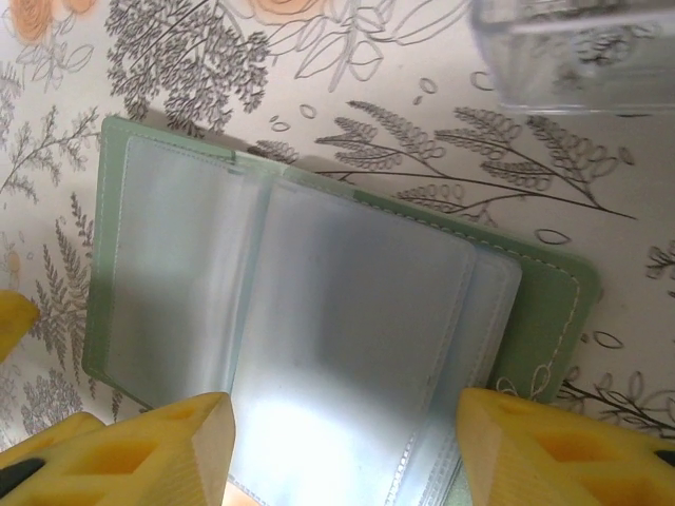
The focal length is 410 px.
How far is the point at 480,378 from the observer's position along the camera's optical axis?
0.09 meters

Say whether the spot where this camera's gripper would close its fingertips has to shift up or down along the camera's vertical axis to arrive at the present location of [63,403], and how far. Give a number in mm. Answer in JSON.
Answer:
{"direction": "down", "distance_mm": 39}

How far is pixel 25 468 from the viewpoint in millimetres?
62

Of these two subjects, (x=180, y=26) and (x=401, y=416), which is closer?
(x=401, y=416)

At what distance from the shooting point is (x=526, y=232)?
8.9 centimetres

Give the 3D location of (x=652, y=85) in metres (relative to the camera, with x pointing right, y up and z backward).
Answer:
(0.058, 0.031, -0.076)

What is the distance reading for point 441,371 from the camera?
0.10 metres

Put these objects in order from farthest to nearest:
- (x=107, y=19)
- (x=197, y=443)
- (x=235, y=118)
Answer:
1. (x=107, y=19)
2. (x=235, y=118)
3. (x=197, y=443)

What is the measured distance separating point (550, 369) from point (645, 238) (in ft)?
0.11

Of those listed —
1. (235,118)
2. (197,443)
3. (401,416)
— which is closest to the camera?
(197,443)

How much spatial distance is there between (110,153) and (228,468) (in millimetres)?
125

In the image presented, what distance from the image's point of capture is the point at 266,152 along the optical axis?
0.12m

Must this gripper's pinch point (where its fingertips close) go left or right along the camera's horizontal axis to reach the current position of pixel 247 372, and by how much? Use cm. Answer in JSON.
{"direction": "left", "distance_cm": 3.1}

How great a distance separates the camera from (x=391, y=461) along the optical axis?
10.6cm

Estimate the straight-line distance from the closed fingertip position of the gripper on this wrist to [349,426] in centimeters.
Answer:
2.1

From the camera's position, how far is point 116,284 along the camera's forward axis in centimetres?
16.3

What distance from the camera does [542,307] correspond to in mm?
87

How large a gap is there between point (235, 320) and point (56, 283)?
0.12m

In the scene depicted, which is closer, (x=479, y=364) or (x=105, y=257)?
(x=479, y=364)

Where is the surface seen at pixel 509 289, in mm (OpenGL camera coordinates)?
(36, -8, -87)

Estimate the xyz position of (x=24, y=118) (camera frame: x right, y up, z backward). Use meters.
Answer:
(-0.152, 0.064, -0.196)

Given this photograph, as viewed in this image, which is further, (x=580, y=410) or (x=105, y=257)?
(x=105, y=257)

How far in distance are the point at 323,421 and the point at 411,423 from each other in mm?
27

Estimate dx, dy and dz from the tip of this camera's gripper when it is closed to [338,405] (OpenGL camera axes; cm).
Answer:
(-0.2, -0.6, -1.9)

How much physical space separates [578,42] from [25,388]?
0.29 m

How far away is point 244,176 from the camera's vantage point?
0.402ft

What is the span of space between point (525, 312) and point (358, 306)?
0.04 metres
